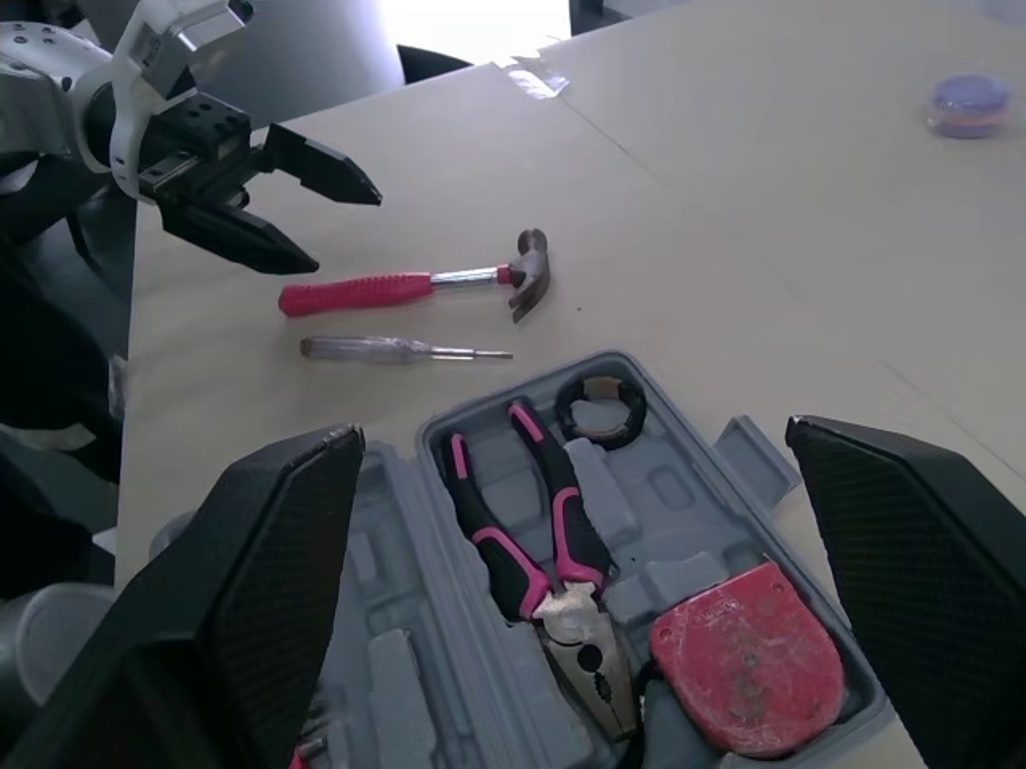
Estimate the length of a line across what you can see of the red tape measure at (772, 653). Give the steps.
True span ≈ 5.8 cm
Endpoints: (686, 709), (820, 623)
Span in the image = √((820 - 686)² + (709 - 623)²) = 159 px
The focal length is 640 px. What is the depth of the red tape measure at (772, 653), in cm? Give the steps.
Distance from the camera = focal length · true span / span in the image = 640 · 5.8 / 159 = 23.3 cm
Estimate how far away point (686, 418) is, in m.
0.30
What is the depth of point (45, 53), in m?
0.32
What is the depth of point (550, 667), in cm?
23.5
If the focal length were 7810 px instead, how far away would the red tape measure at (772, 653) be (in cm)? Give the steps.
Distance from the camera = focal length · true span / span in the image = 7810 · 5.8 / 159 = 284.9 cm
